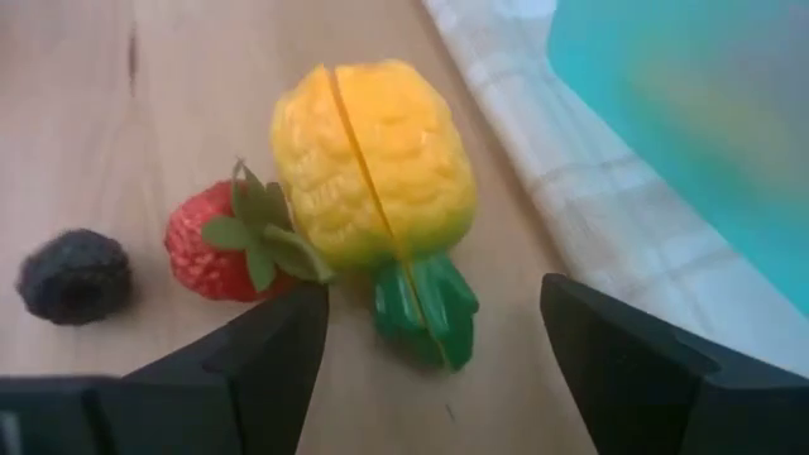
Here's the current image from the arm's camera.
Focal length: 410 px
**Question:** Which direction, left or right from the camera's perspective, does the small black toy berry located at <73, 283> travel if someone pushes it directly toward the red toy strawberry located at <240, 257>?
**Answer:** right

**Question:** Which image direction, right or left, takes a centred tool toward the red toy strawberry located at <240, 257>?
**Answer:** left

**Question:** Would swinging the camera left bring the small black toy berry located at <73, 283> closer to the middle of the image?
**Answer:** yes

